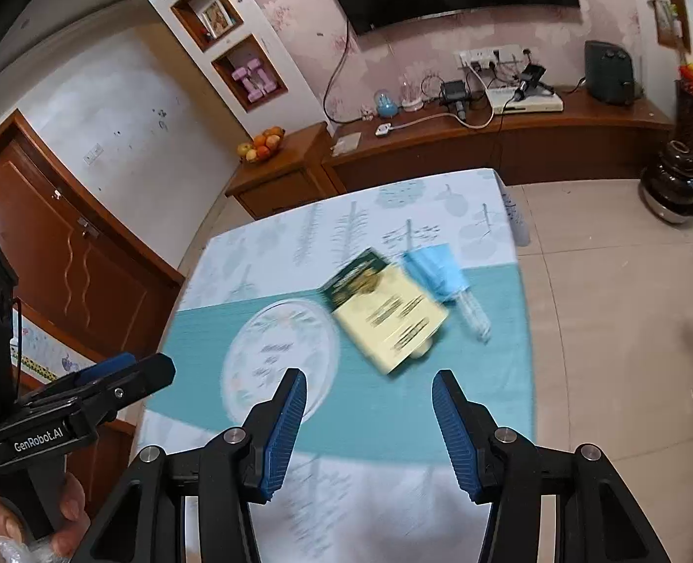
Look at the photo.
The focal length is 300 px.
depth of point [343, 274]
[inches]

That's 16.0 in.

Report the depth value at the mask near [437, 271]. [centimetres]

Somewhere near 36.8 cm.

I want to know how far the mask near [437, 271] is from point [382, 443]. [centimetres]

Approximately 21.5 cm.

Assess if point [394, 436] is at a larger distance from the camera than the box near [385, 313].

no

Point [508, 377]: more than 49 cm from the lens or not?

no

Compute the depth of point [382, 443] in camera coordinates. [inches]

Point [382, 443] sits about 11.5 in away.

